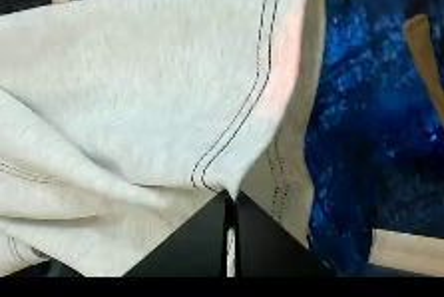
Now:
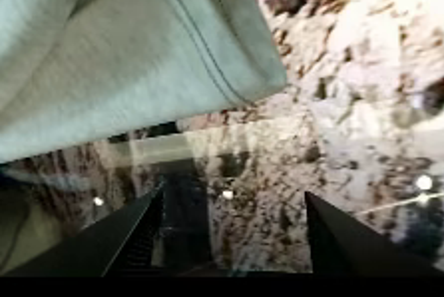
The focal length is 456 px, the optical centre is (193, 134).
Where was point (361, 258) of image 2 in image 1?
on the gripper
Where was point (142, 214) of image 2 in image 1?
on the gripper
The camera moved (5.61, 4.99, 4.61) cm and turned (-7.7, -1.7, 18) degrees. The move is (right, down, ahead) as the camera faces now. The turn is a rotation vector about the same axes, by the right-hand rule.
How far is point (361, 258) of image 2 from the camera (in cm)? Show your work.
Same point in image 1: it moves with the camera, so can't triangulate
Depth ~ 11.3 cm
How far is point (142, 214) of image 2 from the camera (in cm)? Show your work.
Same point in image 1: it moves with the camera, so can't triangulate
Depth ~ 14.0 cm
